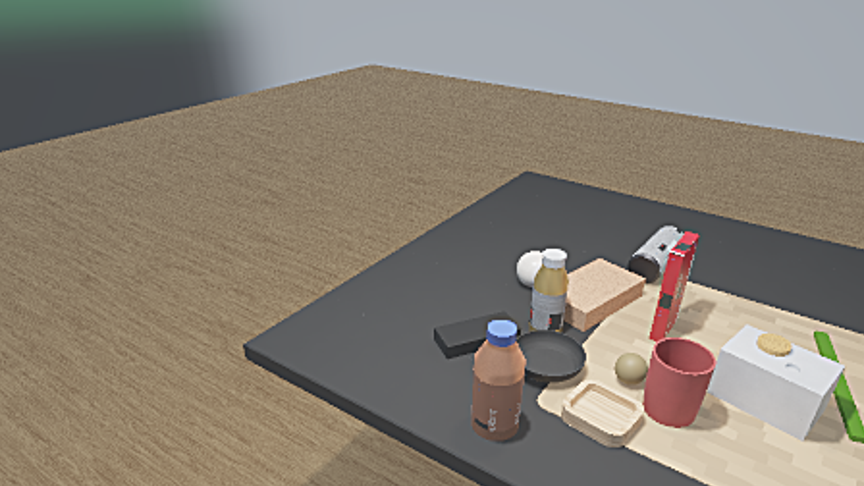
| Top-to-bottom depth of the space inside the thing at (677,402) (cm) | 7.5 |
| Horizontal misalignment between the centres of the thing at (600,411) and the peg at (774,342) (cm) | 21.0 |
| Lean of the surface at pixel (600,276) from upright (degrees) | 90 |
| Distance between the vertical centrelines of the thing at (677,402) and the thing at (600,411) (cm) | 8.5 |
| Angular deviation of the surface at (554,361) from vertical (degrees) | 89 |
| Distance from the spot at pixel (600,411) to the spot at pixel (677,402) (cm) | 8.5 |
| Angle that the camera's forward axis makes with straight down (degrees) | 63 |
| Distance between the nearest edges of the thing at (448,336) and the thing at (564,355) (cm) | 1.7 |
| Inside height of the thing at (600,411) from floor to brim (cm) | 1.2 |
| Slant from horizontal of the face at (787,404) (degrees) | 90 |
